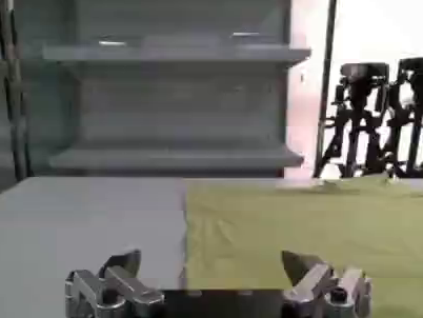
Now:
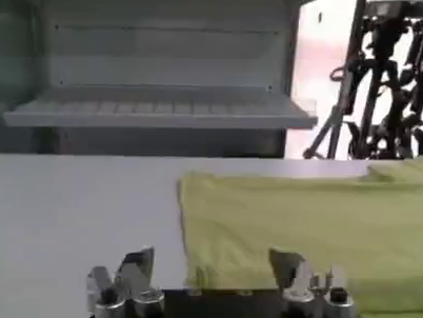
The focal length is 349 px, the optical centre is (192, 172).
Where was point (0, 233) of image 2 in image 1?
[71, 214]
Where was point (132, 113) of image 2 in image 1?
[151, 156]
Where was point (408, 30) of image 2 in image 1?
[376, 85]
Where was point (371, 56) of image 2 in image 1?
[350, 107]
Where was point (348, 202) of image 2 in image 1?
[303, 200]
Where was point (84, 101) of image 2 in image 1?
[112, 148]
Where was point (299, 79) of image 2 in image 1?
[290, 129]
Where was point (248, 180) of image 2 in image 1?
[235, 189]
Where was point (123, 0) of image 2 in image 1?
[145, 69]
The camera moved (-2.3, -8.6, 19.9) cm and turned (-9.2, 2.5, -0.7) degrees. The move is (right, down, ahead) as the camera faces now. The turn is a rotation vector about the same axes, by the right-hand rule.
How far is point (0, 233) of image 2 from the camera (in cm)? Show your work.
In image 1: (71, 214)
Lens distortion: small
Corrected for the turn = (71, 214) rotated by (9.2, -2.5, 0.7) degrees = (54, 156)
Shift in y = 156 - 233 = -77 px
Pixels from centre = 156 - 172 = -16 px
Depth = (focal length × move down - pixels from centre × move ahead) / shift = (349 × (-8.6) - (-16) × 19.9) / (-77) = (-3001.4 - (-318.4)) / (-77) = -2683 / (-77) = 34.8 cm
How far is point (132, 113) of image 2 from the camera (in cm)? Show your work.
In image 1: (151, 156)
Lens distortion: small
Corrected for the turn = (151, 156) rotated by (9.2, -2.5, 0.7) degrees = (135, 98)
Shift in y = 98 - 113 = -15 px
Pixels from centre = 98 - 172 = -74 px
Depth = (focal length × move down - pixels from centre × move ahead) / shift = (349 × (-8.6) - (-74) × 19.9) / (-15) = (-3001.4 - (-1472.6)) / (-15) = -1528.8 / (-15) = 101.9 cm
